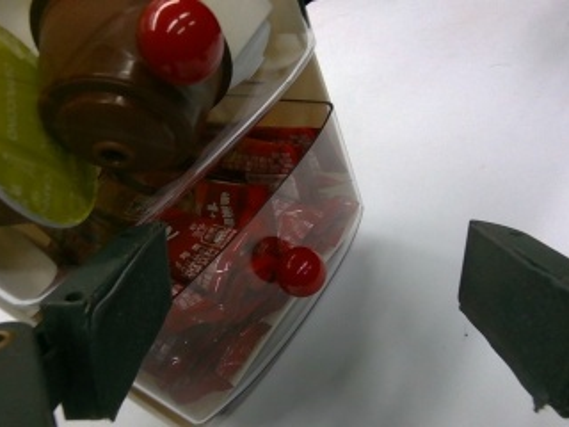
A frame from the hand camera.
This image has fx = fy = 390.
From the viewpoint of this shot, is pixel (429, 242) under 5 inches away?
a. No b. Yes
a
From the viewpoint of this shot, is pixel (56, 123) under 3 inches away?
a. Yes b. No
b
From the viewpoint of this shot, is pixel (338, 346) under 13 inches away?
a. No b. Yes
b
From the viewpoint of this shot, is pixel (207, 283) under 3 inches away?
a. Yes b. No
b
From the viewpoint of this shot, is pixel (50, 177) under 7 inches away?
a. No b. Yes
b
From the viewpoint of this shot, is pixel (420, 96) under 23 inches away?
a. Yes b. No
a
